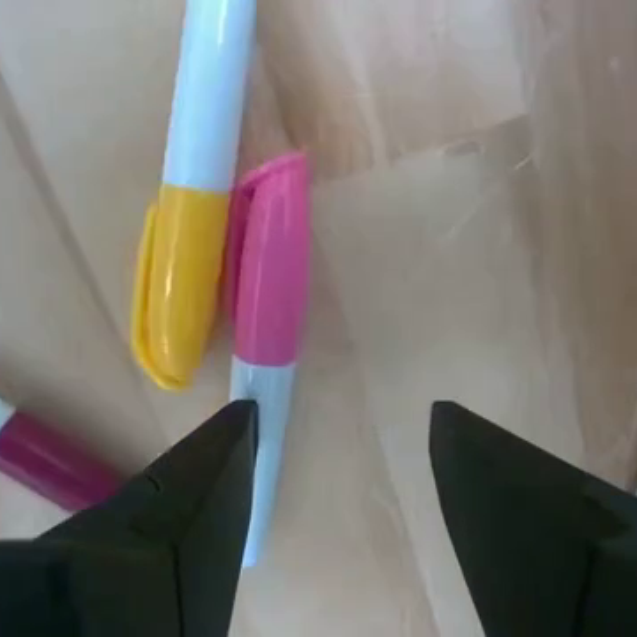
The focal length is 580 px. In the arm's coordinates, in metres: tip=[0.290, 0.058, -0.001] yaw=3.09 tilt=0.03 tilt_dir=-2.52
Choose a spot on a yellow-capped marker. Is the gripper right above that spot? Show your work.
Yellow-capped marker: pixel (183, 266)
Spot straight below the gripper: (336, 395)
Gap right in the picture ≈ -0.029 m
Gap up in the picture ≈ 0.029 m
Picture right, in the arm's axes = (cos(yaw), sin(yaw)) = (cos(3.09), sin(3.09)) = (-0.999, 0.052)
Picture up, in the arm's axes = (-sin(yaw), cos(yaw)) = (-0.052, -0.999)
Move = gap right × picture right + gap up × picture up = -0.029 × (-0.999, 0.052) + 0.029 × (-0.052, -0.999) = (0.027, -0.030) m
Goal = tip + move = (0.290, 0.058) + (0.027, -0.030) = (0.317, 0.028) m
Distance to move = √(0.027² + (-0.030)²) = 0.040 m
Lined up (within 0.02 m)? 0.040 ≥ 0.02, so no
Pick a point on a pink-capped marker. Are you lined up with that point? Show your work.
Pink-capped marker: pixel (269, 266)
Spot straight below the gripper: (336, 395)
Gap right in the picture ≈ -0.013 m
Gap up in the picture ≈ 0.028 m
Picture right, in the arm's axes = (cos(yaw), sin(yaw)) = (cos(3.09), sin(3.09)) = (-0.999, 0.052)
Picture up, in the arm's axes = (-sin(yaw), cos(yaw)) = (-0.052, -0.999)
Move = gap right × picture right + gap up × picture up = -0.013 × (-0.999, 0.052) + 0.028 × (-0.052, -0.999) = (0.012, -0.029) m
Goal = tip + move = (0.290, 0.058) + (0.012, -0.029) = (0.302, 0.029) m
Distance to move = √(0.012² + (-0.029)²) = 0.031 m
Lined up (within 0.02 m)? 0.031 ≥ 0.02, so no
